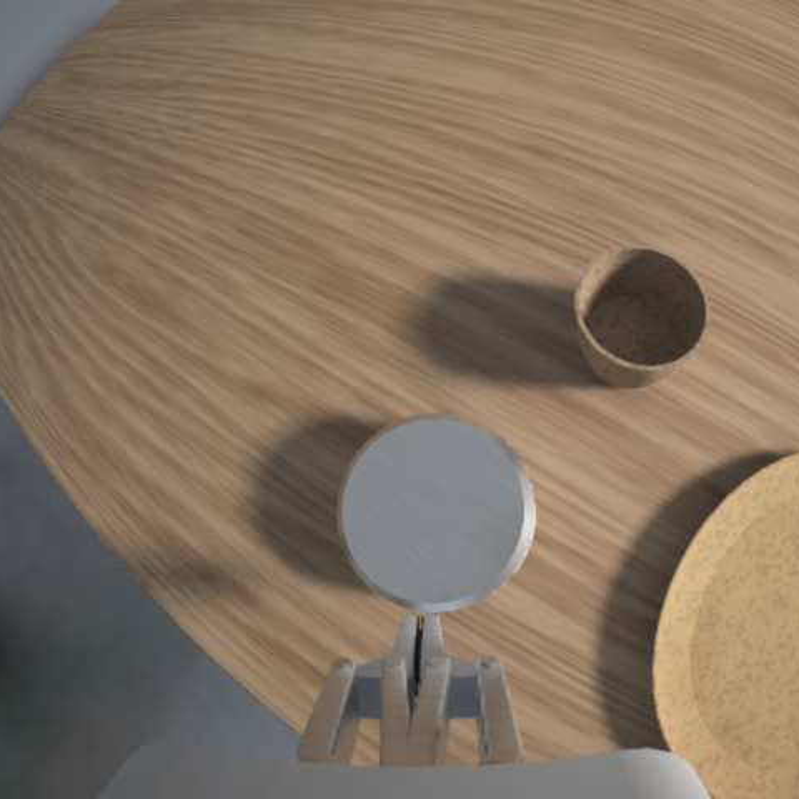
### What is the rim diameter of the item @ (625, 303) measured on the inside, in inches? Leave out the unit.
2

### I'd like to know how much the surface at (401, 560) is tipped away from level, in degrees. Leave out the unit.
0

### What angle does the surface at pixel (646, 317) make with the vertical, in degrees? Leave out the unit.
90

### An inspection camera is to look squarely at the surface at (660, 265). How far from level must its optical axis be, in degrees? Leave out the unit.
4

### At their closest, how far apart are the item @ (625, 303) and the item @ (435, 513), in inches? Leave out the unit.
2

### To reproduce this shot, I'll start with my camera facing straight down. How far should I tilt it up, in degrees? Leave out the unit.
23

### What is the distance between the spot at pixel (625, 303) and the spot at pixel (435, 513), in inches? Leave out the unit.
6

